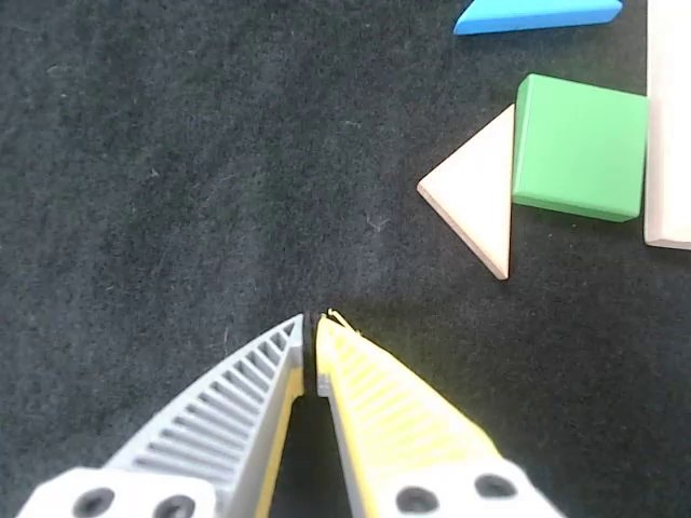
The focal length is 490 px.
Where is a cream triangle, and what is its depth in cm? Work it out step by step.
Position in the image: (477, 201)
Endpoints: (417, 189), (510, 192)
Apparent size = sqrt((510 - 417)^2 + (192 - 189)^2) = 93 px
True size ≈ 2.6 cm
Depth = focal length * true size / apparent size = 490 * 2.6 / 93 = 13.7 cm
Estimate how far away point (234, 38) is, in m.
0.144
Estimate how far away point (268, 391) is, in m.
0.101
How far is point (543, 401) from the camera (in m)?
0.136
